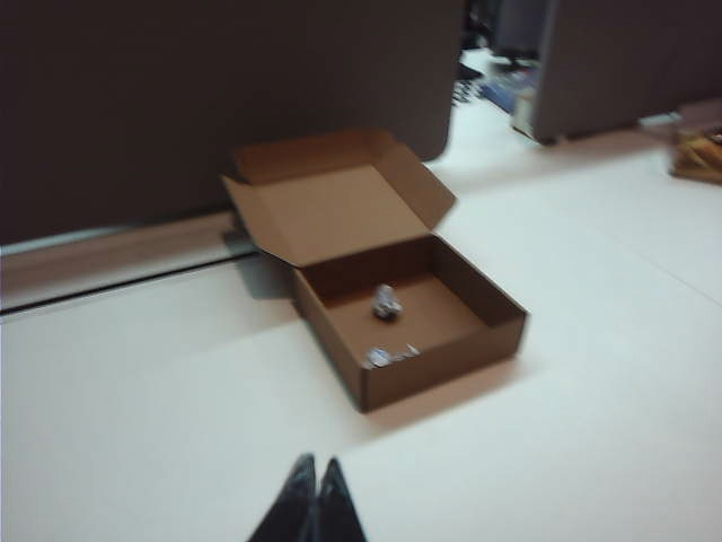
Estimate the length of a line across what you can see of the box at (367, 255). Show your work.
Actual size ≈ 25.3 cm
Endpoints: (297, 300), (453, 203)
Apparent size = √((453 - 297)² + (300 - 203)²) = 184 px
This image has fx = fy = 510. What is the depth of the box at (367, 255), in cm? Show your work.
Depth = focal length · actual size / apparent size = 510 · 25.3 / 184 = 70.1 cm
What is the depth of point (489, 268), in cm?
73.6
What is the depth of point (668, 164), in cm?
104.3
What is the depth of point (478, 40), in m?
1.677
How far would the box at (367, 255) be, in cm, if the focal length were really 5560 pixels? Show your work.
Depth = focal length · actual size / apparent size = 5560 · 25.3 / 184 = 764.5 cm
